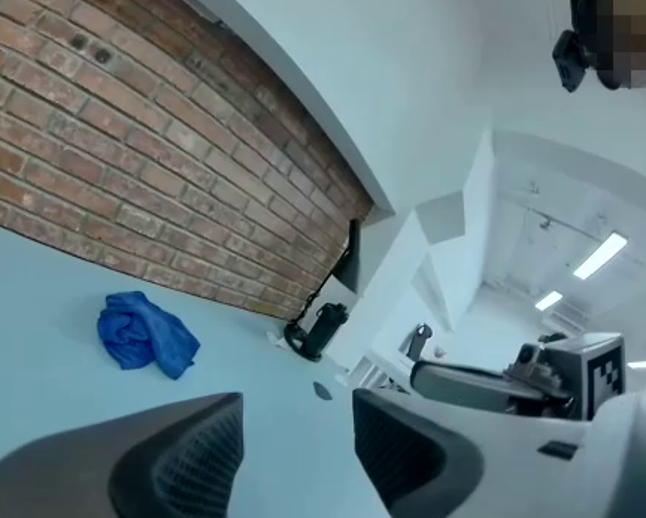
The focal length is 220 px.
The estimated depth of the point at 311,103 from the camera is 56.4 centimeters.
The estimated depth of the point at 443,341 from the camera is 412.4 centimeters.
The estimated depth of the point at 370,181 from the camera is 82.4 centimeters.
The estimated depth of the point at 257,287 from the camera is 77.5 centimeters.
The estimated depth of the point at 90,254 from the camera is 37.3 centimeters.
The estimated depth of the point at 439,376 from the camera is 14.5 centimeters.
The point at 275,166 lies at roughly 65.4 centimeters from the camera.
